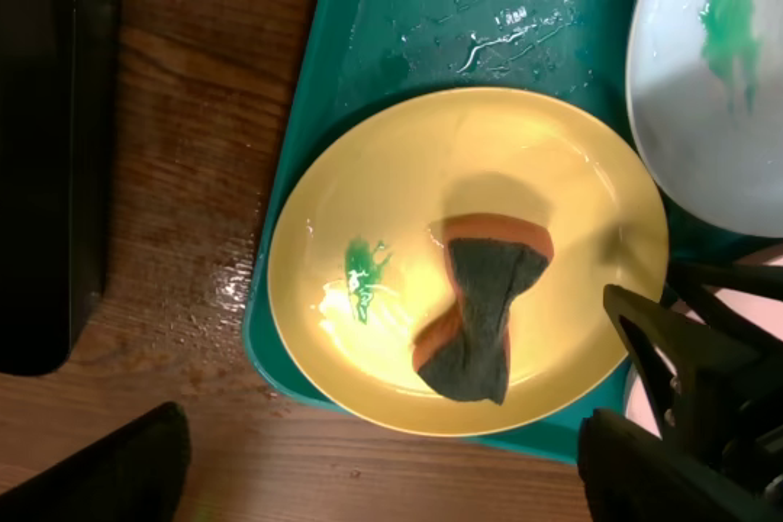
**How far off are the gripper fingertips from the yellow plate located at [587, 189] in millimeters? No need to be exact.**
About 170 mm straight-line.

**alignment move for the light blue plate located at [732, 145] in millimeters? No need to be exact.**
Move the gripper 159 mm to the right and 26 mm up.

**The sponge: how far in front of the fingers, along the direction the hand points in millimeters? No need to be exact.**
The sponge: 112 mm.

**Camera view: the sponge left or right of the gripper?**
Right for the sponge.

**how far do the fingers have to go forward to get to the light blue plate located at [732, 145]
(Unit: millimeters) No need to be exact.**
About 145 mm, forward only.

